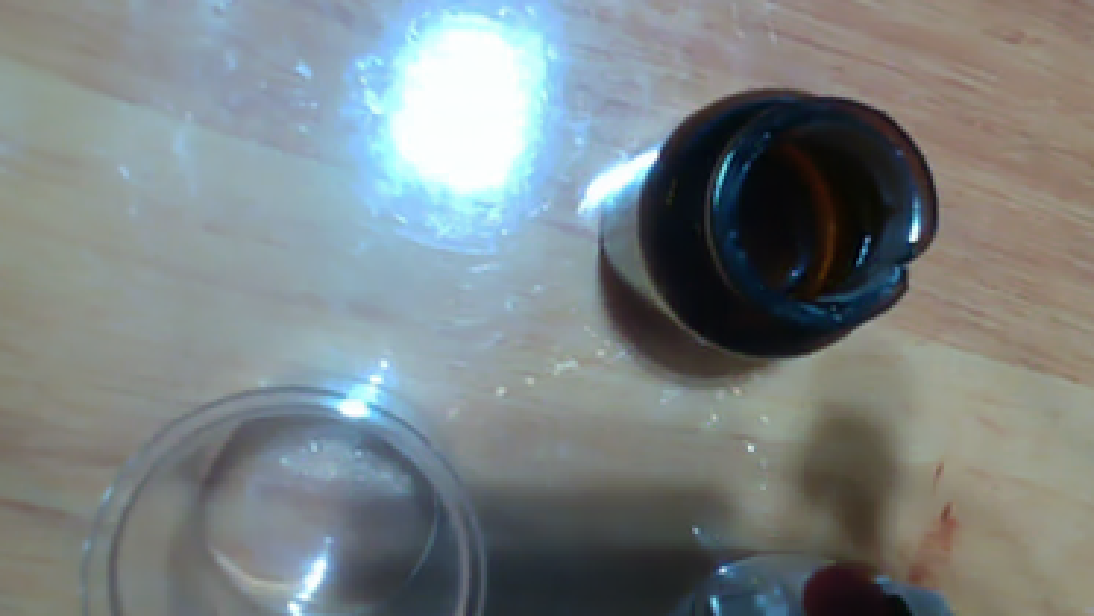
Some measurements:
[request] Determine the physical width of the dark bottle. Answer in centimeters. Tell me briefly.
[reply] The dark bottle measures 5.7 centimetres across.
